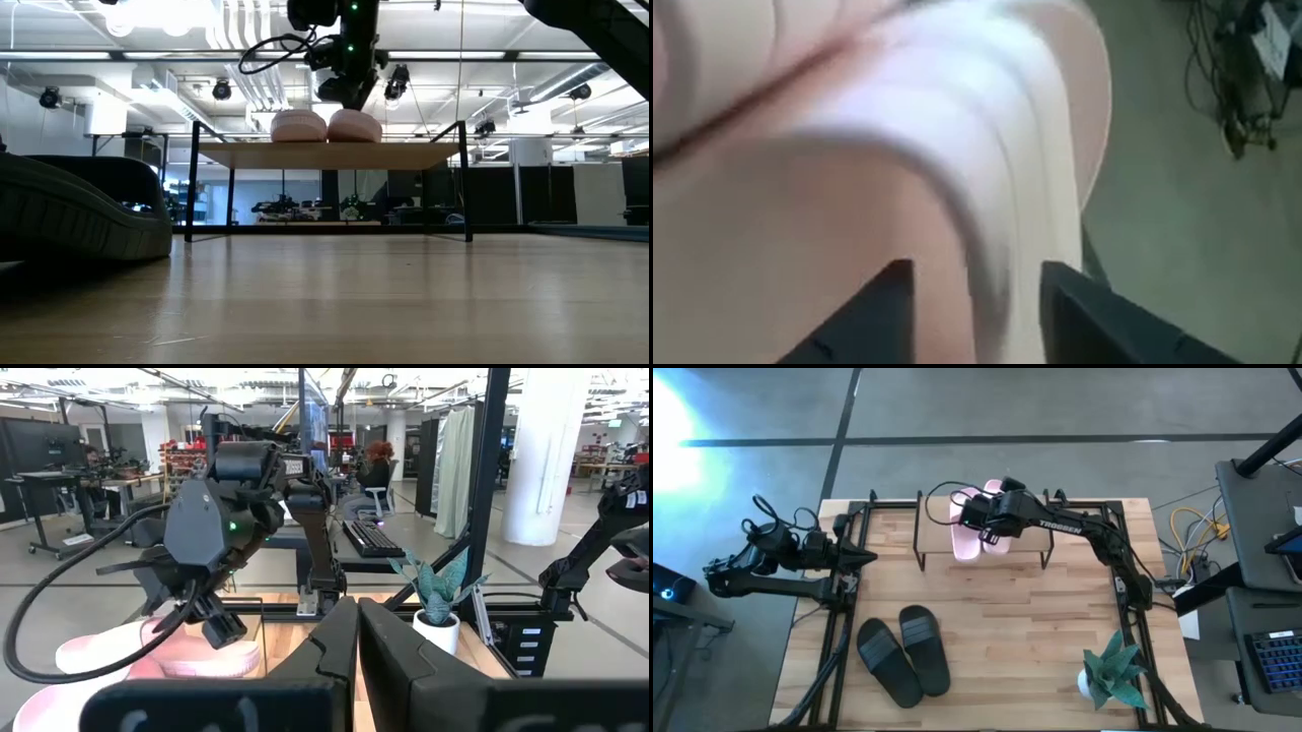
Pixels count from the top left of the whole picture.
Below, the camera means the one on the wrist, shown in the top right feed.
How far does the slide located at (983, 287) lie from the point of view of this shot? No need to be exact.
Approx. 11 cm.
